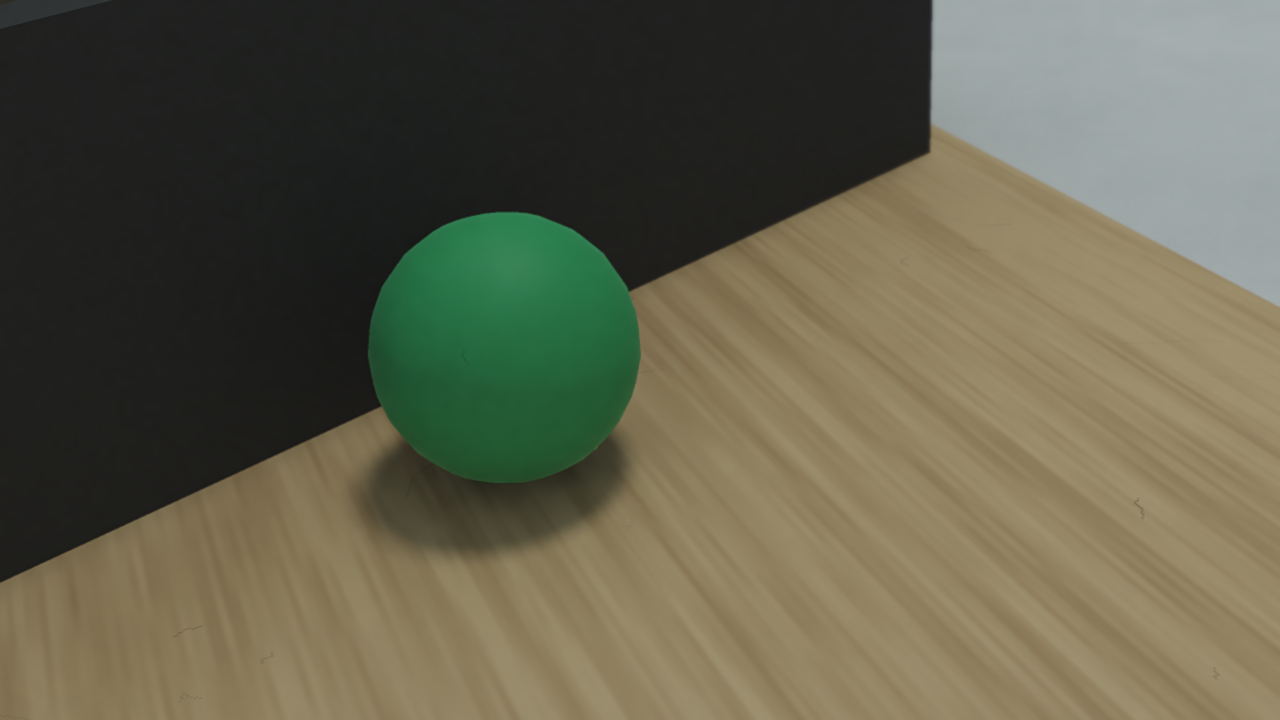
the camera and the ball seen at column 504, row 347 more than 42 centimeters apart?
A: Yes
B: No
B: No
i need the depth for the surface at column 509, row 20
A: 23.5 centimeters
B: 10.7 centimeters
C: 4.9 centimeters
A: 23.5 centimeters
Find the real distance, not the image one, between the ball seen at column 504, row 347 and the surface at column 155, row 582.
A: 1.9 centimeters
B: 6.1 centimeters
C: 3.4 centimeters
B: 6.1 centimeters
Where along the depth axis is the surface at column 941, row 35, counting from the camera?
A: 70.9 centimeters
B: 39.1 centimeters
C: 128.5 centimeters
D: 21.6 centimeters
B: 39.1 centimeters
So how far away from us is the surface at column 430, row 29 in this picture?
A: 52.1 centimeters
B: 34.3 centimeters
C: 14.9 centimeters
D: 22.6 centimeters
D: 22.6 centimeters
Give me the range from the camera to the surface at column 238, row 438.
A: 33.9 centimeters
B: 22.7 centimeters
B: 22.7 centimeters
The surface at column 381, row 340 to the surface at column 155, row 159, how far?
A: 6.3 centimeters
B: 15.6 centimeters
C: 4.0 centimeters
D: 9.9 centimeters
C: 4.0 centimeters
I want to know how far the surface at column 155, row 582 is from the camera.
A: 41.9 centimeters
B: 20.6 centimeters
B: 20.6 centimeters
